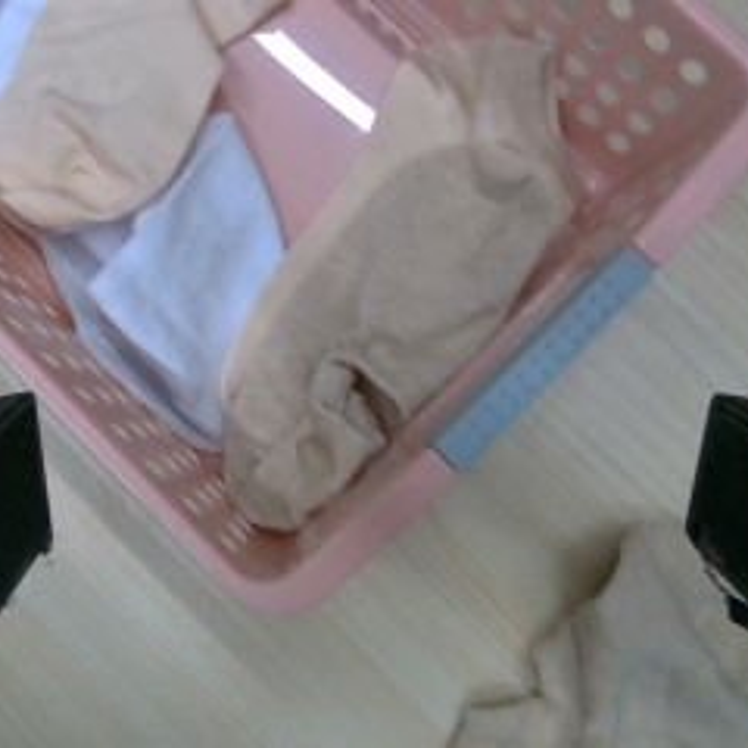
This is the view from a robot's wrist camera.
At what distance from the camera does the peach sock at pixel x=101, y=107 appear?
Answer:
9.9in, roughly.
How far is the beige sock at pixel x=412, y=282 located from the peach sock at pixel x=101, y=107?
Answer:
~5.2in
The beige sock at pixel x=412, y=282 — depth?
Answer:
Approximately 9.6in.
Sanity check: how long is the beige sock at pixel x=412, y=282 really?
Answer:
7.7in.
